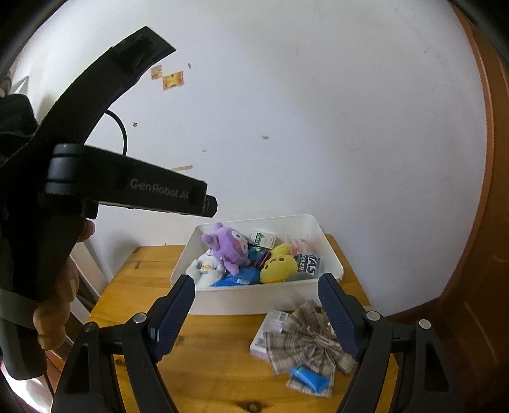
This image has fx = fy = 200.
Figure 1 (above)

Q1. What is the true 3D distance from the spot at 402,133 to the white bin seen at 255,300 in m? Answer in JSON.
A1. {"result_m": 0.607}

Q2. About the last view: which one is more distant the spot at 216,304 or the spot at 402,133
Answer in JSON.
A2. {"result": "spot at 402,133"}

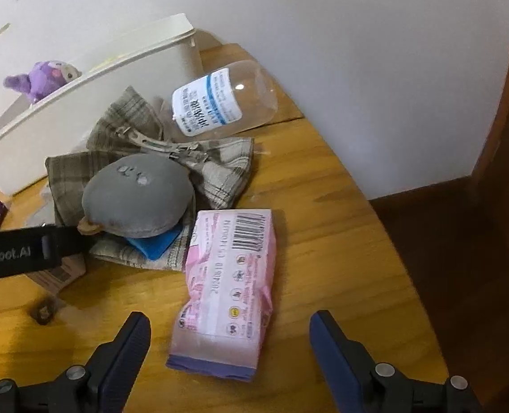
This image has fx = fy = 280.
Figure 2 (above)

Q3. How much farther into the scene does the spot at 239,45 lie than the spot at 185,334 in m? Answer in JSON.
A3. {"result_m": 0.332}

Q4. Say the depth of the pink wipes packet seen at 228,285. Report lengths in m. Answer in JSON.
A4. {"result_m": 0.122}

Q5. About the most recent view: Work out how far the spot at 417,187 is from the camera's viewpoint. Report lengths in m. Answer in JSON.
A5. {"result_m": 0.931}

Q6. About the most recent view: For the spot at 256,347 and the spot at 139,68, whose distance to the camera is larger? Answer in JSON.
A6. {"result": "spot at 139,68"}

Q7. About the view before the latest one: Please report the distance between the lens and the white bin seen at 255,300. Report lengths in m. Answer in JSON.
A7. {"result_m": 0.336}

